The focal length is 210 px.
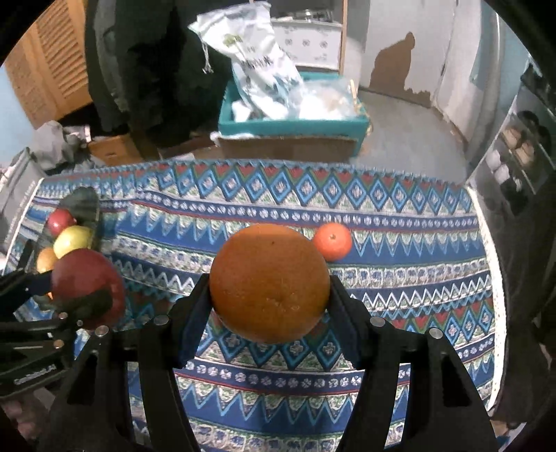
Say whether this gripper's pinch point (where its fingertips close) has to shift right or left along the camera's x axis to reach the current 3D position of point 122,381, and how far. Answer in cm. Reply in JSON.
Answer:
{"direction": "left", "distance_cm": 5.2}

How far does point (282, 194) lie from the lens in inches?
11.75

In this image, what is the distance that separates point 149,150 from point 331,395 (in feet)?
3.396

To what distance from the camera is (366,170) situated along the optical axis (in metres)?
0.300

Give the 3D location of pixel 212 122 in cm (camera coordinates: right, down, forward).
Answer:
(-22.4, -40.5, 75.8)

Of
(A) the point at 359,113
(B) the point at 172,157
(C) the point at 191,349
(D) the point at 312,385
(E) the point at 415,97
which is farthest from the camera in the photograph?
(E) the point at 415,97

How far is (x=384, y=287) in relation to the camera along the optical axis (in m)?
0.237

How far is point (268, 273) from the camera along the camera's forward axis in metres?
0.088

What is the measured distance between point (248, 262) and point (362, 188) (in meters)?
0.257

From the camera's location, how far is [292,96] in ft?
1.487

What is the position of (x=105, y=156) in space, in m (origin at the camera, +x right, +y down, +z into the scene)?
(-0.798, -0.333, 0.781)

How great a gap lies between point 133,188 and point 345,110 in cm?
48.8

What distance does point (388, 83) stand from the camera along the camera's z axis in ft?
3.820

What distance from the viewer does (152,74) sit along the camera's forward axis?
41.1 centimetres

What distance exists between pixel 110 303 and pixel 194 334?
4.13 inches

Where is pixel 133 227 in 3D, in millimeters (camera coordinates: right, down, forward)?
(-195, 4, 264)

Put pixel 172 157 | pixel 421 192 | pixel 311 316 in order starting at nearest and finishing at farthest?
pixel 311 316, pixel 421 192, pixel 172 157

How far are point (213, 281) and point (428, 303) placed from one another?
0.277 meters

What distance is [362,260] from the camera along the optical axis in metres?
0.258

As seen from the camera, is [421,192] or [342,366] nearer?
[342,366]

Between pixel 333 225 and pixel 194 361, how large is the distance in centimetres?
22.6

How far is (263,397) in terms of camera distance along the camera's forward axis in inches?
6.86

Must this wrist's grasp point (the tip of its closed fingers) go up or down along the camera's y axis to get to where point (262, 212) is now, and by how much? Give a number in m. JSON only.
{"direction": "up", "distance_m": 0.053}

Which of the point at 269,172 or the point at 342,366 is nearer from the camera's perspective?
the point at 342,366

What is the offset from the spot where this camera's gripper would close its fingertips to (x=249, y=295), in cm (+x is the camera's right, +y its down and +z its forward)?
(-0.9, -0.7, -4.2)

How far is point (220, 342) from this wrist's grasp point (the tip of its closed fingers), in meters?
0.140

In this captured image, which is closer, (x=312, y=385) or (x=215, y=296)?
(x=215, y=296)
